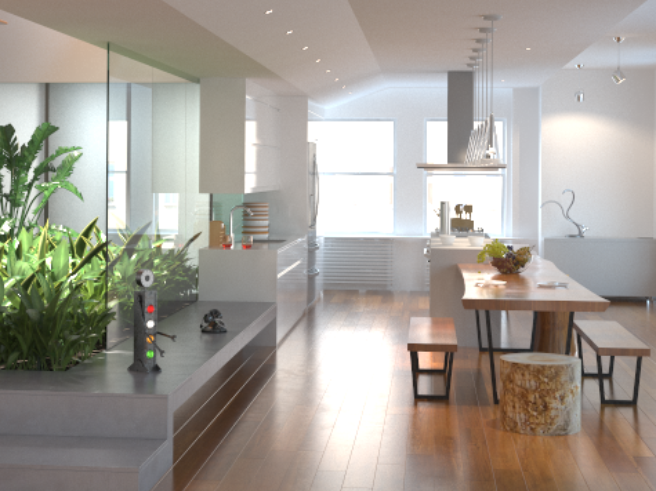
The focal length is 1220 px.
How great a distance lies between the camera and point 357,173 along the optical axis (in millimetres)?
15429

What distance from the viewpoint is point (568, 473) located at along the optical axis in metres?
6.12

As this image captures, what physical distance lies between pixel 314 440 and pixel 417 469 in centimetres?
81

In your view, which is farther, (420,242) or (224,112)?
(420,242)

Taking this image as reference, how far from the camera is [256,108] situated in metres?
10.9

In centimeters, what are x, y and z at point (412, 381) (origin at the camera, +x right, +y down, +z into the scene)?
(59, 95, 873)

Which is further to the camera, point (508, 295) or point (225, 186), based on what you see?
point (225, 186)

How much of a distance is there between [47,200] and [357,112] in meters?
5.87

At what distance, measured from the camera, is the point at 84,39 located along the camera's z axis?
24.0 ft

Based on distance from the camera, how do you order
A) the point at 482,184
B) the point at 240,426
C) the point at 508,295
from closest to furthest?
the point at 240,426, the point at 508,295, the point at 482,184

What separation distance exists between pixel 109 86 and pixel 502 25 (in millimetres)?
2902

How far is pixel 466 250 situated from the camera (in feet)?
34.3

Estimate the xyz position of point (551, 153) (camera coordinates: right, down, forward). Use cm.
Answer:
(266, -110, 1460)

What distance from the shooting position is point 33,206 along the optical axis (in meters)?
11.2

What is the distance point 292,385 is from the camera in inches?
335

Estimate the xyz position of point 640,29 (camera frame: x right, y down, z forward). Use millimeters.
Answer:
(2653, -1839, 10385)

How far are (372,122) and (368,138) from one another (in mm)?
216

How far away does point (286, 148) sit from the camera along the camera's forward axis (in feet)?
42.0

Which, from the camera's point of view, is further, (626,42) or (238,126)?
(626,42)

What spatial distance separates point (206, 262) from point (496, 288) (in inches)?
122

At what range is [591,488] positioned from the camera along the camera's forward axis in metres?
5.83

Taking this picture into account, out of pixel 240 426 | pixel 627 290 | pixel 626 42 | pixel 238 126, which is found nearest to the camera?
pixel 240 426

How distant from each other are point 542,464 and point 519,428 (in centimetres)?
72
